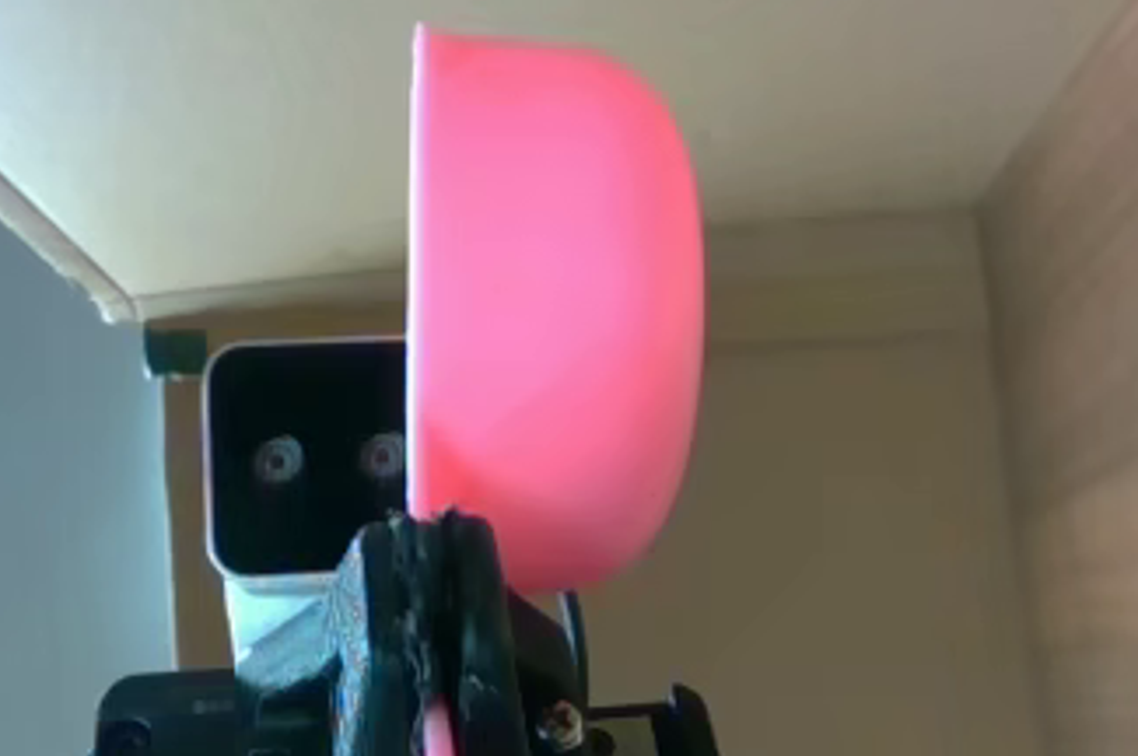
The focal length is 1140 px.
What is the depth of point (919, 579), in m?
0.919
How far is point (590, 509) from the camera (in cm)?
12.3
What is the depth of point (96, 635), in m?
2.276
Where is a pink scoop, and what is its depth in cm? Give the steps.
Location: (551, 190)
Edges: (550, 590), (560, 47)
Size in pixels = sqrt((560 - 550)^2 + (590 - 47)^2) = 543 px
Real size: about 6.2 cm
Distance = focal length * real size / size in pixels = 1140 * 6.2 / 543 = 13.0 cm
